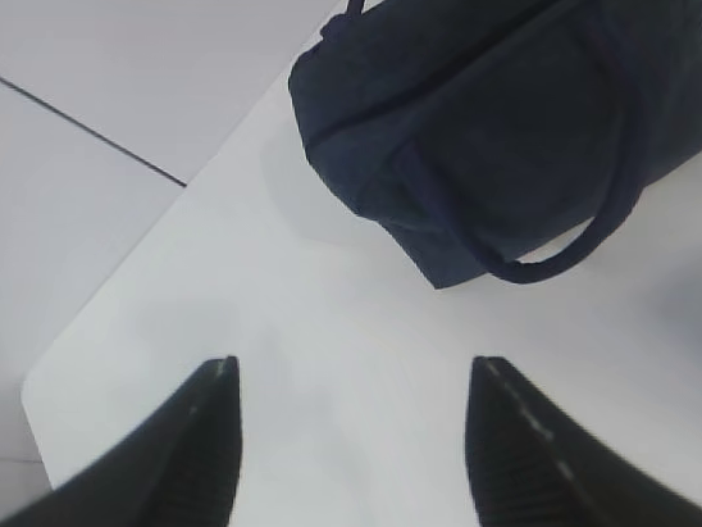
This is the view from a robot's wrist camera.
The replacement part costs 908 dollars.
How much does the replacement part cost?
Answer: 908 dollars
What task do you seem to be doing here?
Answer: I seem to be reaching toward a dark fabric bag, perhaps to pick it up or handle it, though the exact task isn't clear.
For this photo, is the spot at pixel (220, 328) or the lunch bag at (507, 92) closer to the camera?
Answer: The lunch bag at (507, 92), it seems.
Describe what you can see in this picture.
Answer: A dark navy fabric item with strap-like handles, which looks like a bag, lies on a white surface, with my two dark gripper fingers at the bottom of the view.
